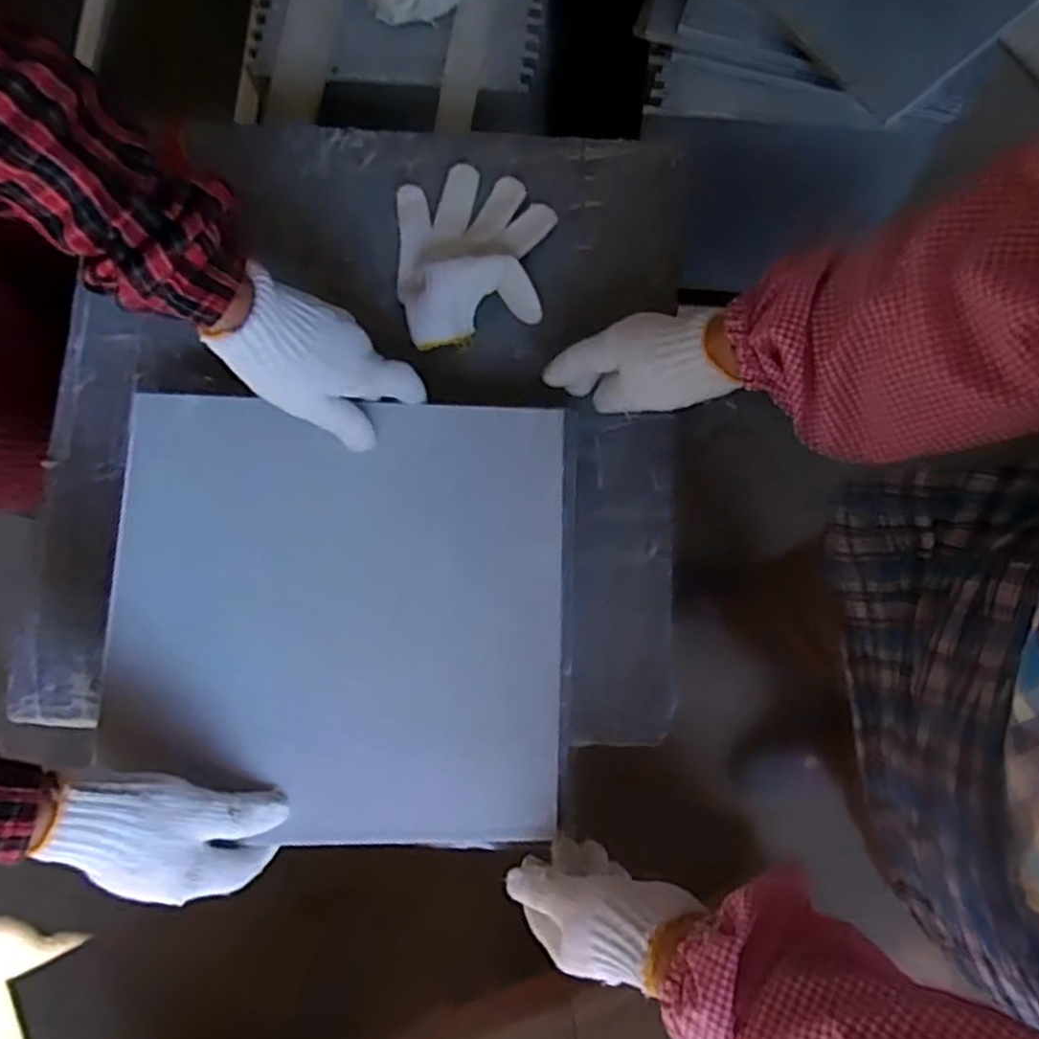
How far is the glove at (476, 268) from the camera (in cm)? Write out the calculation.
Endpoints: (461, 163), (461, 345)
True size ≈ 14.5 cm
Size in the image = 345 − 163 = 182 px
Focal length ≈ 770 px
Depth = focal length × true size ÷ size in the image = 770 × 14.5 ÷ 182 = 61.3 cm
